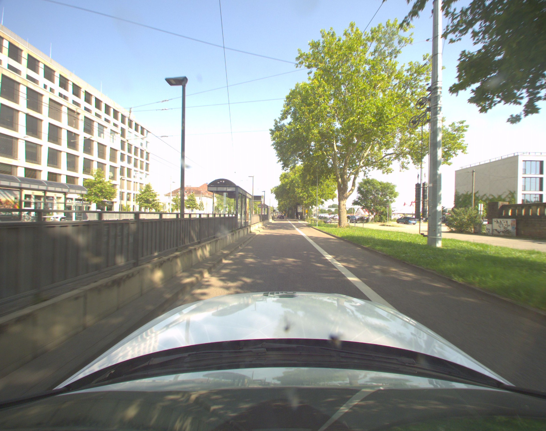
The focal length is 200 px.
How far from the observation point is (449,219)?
17.3m

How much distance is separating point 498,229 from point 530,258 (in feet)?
37.9

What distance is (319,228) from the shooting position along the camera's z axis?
66.8 ft

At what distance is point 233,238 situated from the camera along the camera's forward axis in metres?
10.3

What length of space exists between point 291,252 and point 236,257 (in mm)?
2133

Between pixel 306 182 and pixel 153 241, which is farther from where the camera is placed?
pixel 306 182

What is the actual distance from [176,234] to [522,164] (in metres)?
63.4

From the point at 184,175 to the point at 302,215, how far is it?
56068mm

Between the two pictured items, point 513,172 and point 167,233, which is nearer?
point 167,233

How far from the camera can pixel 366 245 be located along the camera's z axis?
29.2 ft

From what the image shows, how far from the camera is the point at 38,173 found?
30.2 metres

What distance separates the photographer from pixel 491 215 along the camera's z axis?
49.5 ft

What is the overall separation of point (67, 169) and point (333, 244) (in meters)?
46.1

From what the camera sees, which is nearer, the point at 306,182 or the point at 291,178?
the point at 306,182

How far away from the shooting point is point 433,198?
8.92 meters

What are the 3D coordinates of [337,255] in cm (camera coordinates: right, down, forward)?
(216, 146, 730)

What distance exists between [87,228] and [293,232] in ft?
47.8

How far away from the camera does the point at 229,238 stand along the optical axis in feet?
30.9

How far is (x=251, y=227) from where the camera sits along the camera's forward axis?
16.4 meters

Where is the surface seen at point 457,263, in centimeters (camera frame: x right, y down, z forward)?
(447, 121, 505)

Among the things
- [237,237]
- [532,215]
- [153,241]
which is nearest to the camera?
[153,241]

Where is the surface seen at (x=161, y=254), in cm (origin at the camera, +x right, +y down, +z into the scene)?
(-245, 84, 433)

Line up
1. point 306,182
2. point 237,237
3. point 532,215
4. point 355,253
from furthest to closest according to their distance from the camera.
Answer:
point 306,182, point 532,215, point 237,237, point 355,253
